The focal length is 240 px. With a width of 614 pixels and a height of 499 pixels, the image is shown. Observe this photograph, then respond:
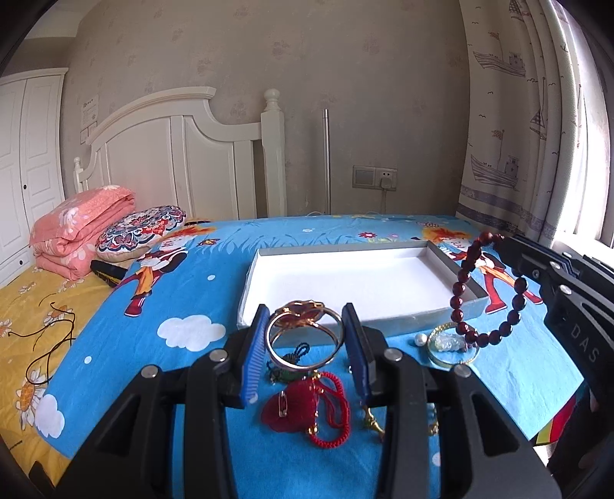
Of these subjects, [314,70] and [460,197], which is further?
[314,70]

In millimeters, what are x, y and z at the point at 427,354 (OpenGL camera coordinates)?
(121, -101, -200)

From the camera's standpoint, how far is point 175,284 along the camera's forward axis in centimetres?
32.5

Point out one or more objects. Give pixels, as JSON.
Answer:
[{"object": "window", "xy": [591, 161]}]

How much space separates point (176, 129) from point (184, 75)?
0.291 meters

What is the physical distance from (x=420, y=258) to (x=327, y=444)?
1.075 ft

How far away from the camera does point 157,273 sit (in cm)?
35.0

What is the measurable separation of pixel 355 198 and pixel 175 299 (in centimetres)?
76.8

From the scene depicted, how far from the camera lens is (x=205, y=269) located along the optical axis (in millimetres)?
365

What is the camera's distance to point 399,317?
21.3 centimetres

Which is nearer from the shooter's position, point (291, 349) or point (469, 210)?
point (291, 349)

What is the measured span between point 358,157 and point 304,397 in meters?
0.852

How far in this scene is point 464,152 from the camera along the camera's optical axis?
29.18 inches

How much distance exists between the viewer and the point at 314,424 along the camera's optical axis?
0.466 ft

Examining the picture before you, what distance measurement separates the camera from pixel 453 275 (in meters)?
0.300

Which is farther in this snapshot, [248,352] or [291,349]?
[291,349]

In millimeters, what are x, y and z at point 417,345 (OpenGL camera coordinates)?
(115, -96, -212)

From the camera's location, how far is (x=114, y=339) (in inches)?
8.21
